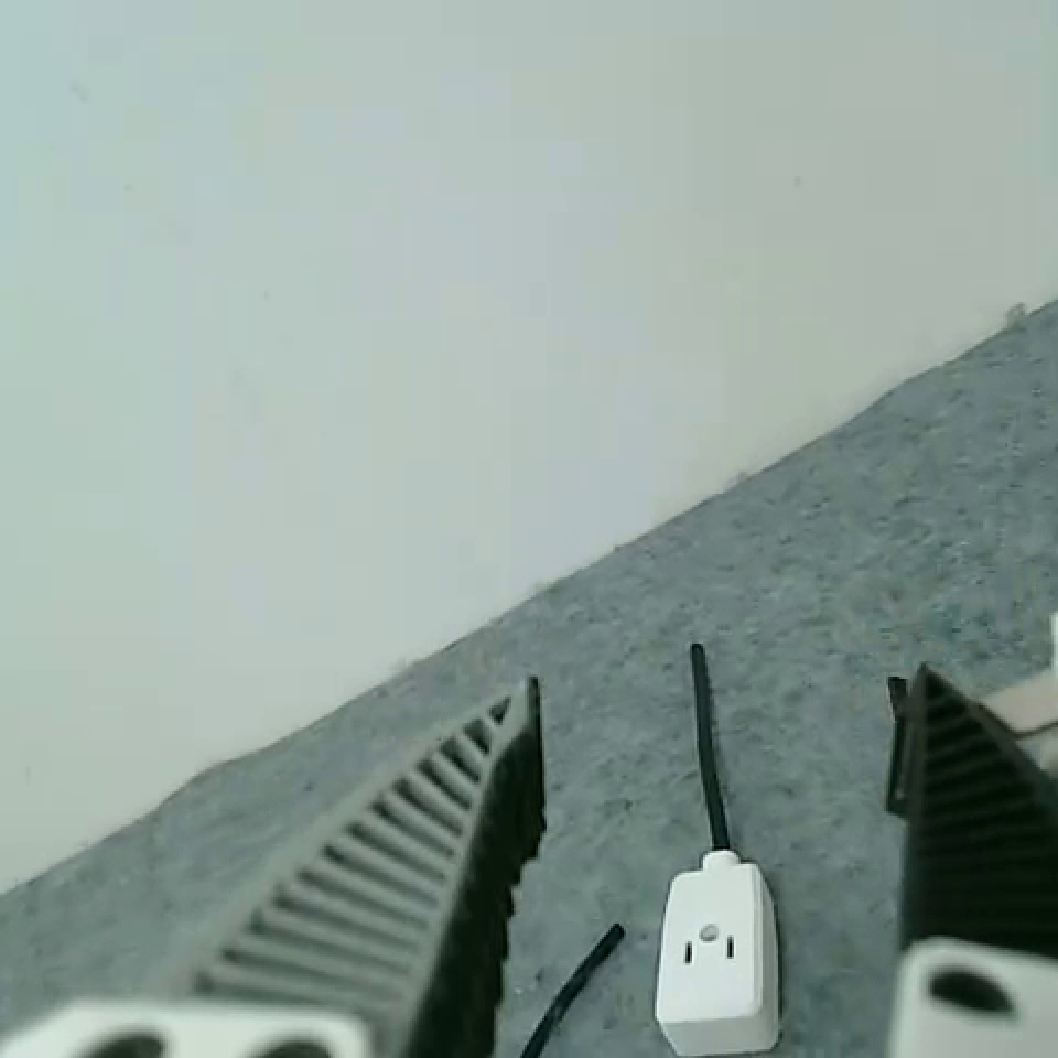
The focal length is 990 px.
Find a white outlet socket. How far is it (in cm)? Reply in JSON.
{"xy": [717, 970], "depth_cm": 26.7}
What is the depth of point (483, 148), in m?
0.442
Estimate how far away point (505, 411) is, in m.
0.486
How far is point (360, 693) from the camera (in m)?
0.504
